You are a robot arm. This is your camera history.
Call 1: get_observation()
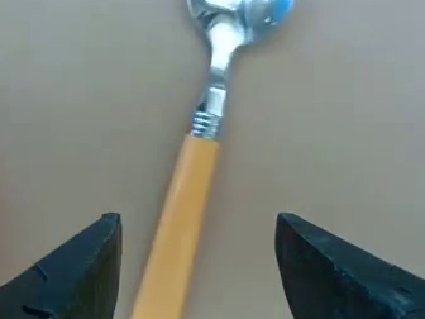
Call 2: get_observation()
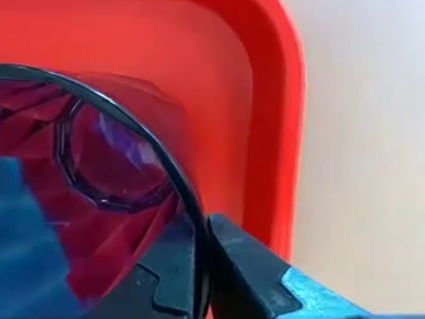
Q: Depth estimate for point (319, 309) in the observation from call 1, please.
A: Approximately 85 millimeters.
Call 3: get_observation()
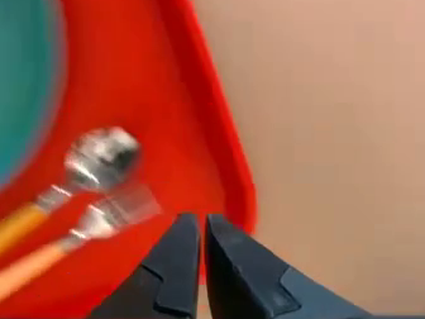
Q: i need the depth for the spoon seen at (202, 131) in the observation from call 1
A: Approximately 206 millimeters.
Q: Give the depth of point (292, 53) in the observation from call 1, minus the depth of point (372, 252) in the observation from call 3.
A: -211 millimeters.
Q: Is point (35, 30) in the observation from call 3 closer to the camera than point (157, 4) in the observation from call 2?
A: No.
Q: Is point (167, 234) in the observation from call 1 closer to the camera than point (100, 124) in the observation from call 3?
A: Yes.
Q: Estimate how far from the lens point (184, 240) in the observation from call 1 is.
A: Approximately 206 millimeters.
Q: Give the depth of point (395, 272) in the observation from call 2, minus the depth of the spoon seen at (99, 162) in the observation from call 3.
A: -90 millimeters.
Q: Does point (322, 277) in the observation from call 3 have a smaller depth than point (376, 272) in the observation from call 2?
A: No.
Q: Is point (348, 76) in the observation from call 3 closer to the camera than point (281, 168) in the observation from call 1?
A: No.
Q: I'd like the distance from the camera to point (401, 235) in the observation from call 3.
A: Approximately 429 millimeters.
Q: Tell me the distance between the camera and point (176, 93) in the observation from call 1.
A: Approximately 207 millimeters.
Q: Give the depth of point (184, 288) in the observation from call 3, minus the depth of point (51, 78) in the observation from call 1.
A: -127 millimeters.
